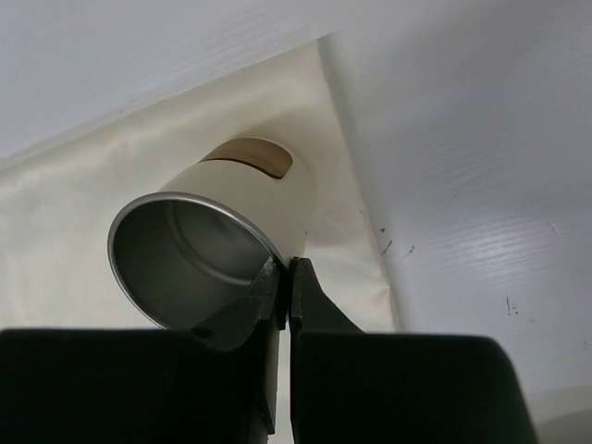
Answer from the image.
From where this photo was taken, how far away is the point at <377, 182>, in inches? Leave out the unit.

8.4

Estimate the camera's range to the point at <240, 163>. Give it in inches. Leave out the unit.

6.2

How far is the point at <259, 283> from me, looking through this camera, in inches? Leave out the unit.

4.4

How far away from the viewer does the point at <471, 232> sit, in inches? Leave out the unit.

8.4

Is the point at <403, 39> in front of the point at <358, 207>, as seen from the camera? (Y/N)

Y

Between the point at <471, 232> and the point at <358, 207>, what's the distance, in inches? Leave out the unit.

2.7

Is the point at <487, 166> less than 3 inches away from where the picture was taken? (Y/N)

N

